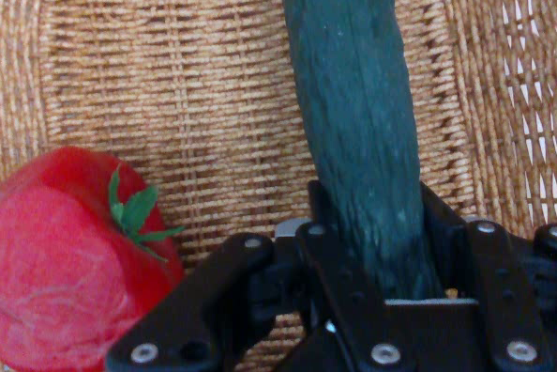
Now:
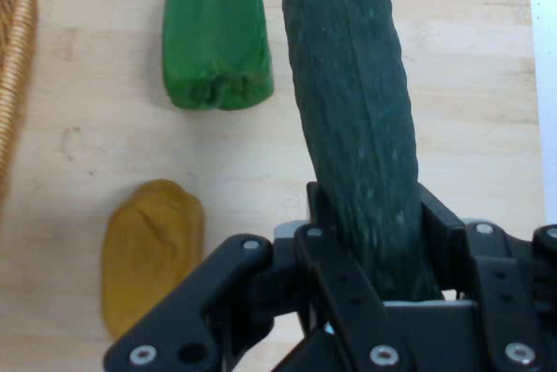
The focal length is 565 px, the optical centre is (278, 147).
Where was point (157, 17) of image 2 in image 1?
out of view
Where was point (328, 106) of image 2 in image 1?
moved
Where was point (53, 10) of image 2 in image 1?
out of view
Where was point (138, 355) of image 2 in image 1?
on the gripper
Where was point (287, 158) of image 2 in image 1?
out of view
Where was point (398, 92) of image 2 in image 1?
moved
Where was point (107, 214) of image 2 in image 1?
out of view
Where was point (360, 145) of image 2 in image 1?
moved
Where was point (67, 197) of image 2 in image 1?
out of view
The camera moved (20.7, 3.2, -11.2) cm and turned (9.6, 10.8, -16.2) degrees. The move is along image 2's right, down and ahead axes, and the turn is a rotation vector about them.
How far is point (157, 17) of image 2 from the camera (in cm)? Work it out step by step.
Same point in image 1: out of view, so can't triangulate
Depth ≈ 37.8 cm
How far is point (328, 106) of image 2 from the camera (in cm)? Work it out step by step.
Same point in image 1: it moved, so can't triangulate
Depth ≈ 16.7 cm
